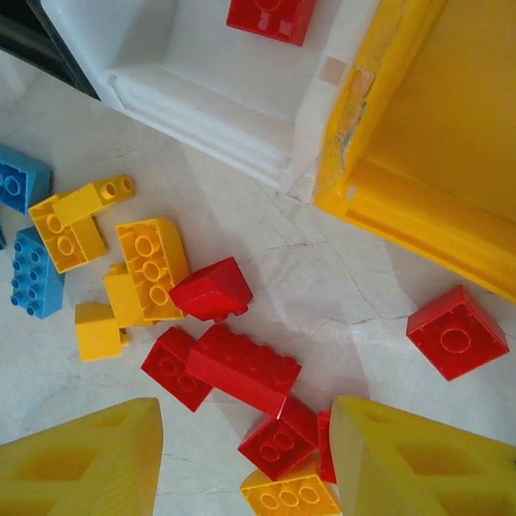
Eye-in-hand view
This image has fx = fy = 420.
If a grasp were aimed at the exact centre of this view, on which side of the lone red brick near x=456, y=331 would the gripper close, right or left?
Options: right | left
left
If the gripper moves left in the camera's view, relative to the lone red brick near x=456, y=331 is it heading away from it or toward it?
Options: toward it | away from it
away from it
